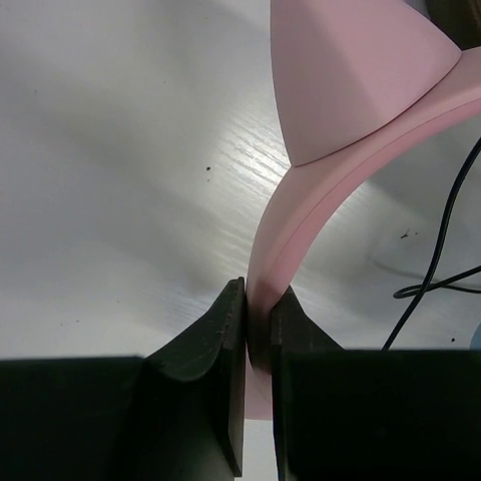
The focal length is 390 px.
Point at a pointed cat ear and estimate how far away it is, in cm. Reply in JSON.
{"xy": [355, 60], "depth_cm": 8.9}
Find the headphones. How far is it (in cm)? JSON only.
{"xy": [371, 79], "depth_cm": 8.9}
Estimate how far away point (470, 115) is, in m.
0.09
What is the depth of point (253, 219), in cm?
21.3
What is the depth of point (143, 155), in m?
0.19
